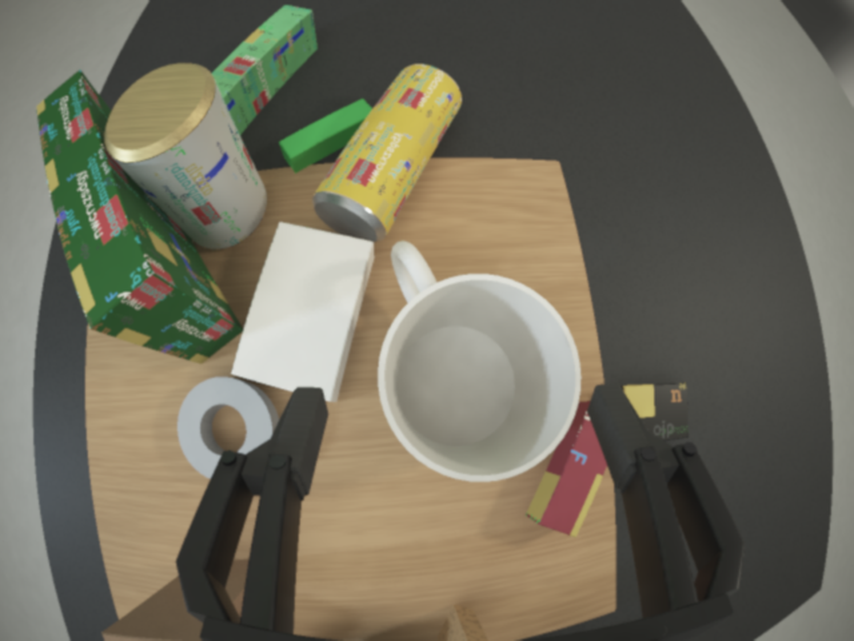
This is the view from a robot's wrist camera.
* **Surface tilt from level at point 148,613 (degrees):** 90
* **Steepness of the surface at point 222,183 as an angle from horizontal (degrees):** 90
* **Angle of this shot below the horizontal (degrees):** 76
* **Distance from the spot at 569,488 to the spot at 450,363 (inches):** 4
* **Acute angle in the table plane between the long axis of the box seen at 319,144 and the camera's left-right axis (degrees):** 36
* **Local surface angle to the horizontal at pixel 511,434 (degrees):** 83
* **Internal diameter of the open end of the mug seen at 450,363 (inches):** 4
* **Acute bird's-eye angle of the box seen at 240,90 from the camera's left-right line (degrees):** 65
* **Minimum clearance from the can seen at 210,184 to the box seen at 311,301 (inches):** 1
